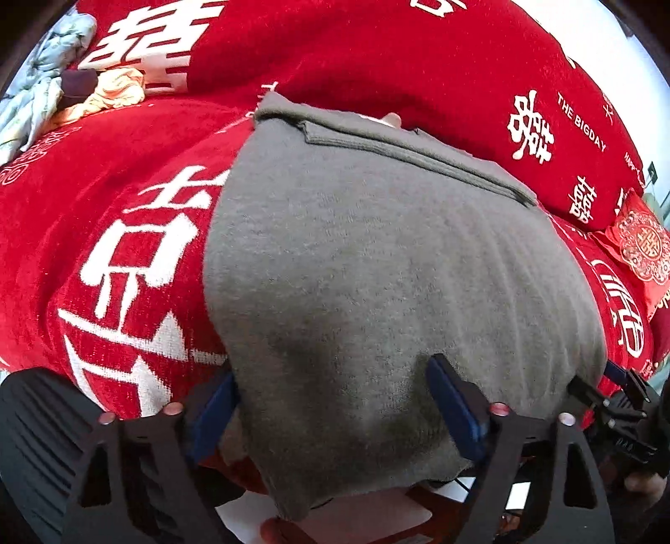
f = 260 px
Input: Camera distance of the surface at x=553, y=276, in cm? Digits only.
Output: 19.0
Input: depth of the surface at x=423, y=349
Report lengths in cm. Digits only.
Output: 11.9
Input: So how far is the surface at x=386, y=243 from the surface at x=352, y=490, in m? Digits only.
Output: 0.134
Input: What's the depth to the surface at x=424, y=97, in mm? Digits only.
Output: 371
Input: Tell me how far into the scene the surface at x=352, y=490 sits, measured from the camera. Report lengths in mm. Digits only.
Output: 93
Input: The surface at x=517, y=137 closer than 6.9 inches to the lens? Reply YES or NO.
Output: NO
